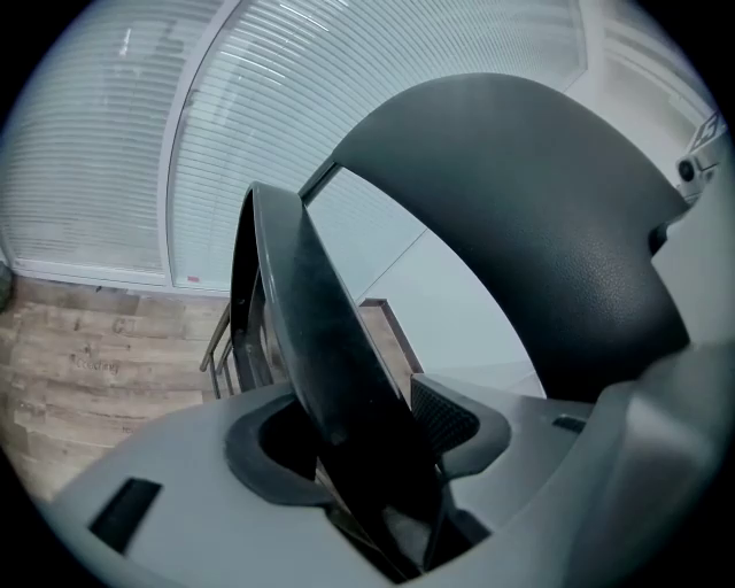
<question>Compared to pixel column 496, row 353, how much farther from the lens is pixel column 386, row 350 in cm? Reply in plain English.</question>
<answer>Something like 38.0 centimetres.</answer>
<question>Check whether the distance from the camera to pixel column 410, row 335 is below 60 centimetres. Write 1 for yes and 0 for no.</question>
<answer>0</answer>
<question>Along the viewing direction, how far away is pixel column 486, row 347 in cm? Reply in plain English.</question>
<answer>Roughly 85.9 centimetres.</answer>
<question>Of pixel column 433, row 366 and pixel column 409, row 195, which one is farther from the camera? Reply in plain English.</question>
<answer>That's pixel column 433, row 366.</answer>
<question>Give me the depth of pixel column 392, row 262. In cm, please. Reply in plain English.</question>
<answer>The camera is 107.3 centimetres from pixel column 392, row 262.</answer>
